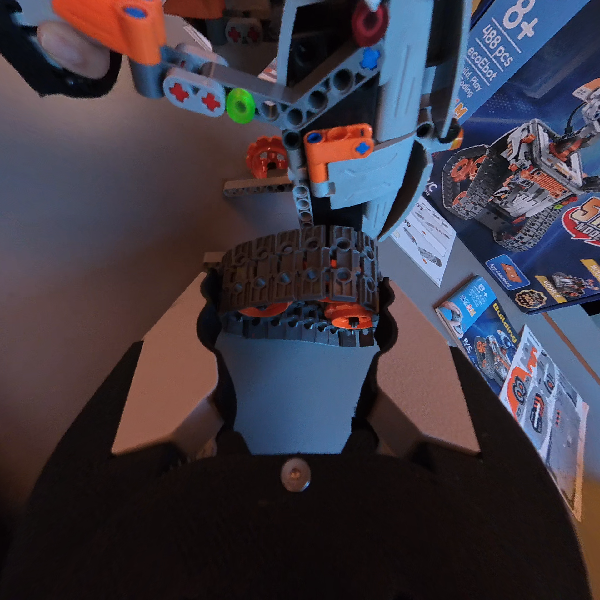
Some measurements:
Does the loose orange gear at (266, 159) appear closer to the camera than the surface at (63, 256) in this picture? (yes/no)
no
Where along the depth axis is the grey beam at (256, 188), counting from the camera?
around 180 millimeters
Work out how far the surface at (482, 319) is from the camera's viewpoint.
around 286 millimeters
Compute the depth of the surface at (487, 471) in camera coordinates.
around 54 millimeters
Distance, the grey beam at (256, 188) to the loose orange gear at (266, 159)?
around 20 millimeters
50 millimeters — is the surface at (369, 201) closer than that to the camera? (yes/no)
no
